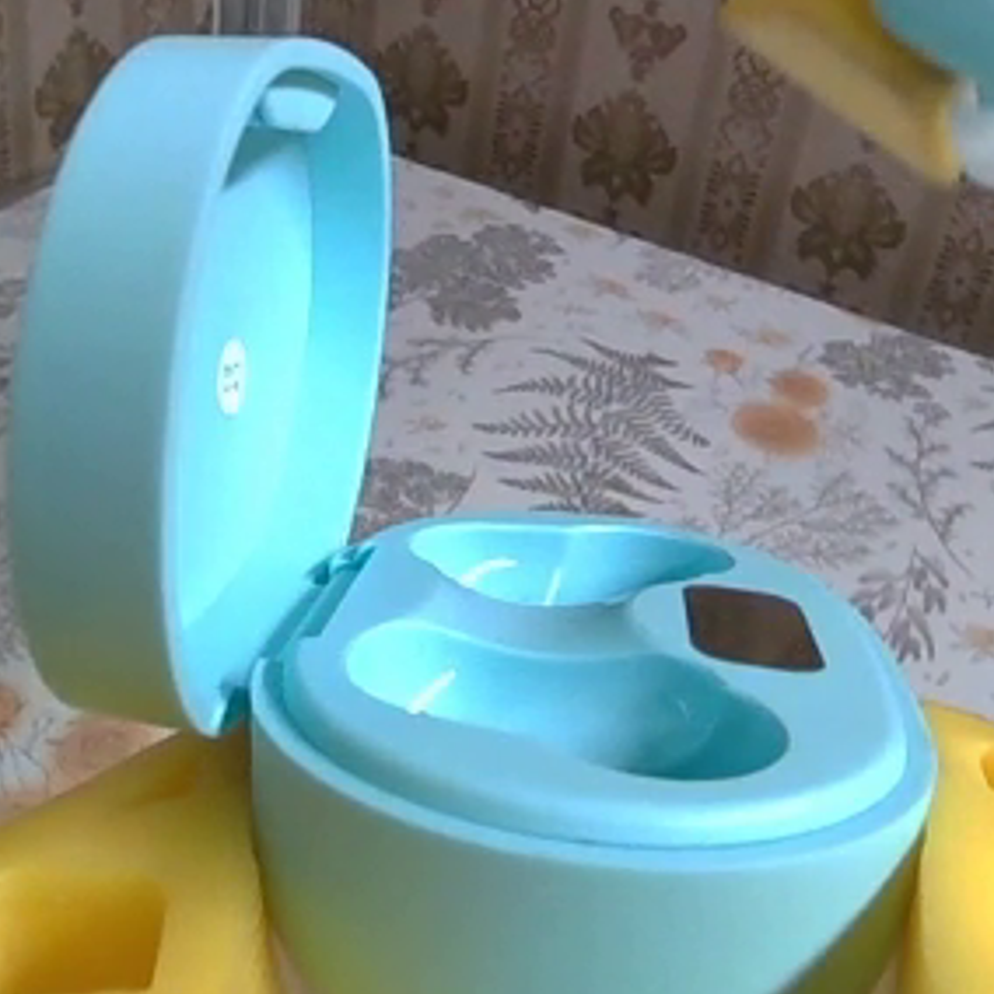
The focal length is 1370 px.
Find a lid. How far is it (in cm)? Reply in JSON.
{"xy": [278, 250], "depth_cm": 9.8}
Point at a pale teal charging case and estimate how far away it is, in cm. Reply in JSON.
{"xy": [596, 775], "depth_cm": 6.4}
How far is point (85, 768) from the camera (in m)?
0.409
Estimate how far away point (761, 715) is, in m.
0.074
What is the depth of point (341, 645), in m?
0.077
